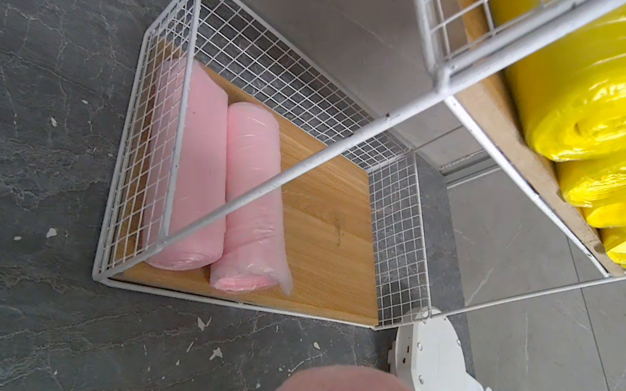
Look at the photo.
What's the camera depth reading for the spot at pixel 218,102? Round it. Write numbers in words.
thirty-one centimetres
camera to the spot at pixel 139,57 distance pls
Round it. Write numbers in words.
thirty-three centimetres
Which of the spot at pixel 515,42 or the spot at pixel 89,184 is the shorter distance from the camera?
the spot at pixel 515,42
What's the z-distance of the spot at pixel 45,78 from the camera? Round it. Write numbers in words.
twenty-seven centimetres
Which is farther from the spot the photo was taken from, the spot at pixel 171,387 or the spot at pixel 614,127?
the spot at pixel 171,387
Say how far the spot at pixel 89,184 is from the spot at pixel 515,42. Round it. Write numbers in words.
twenty-seven centimetres
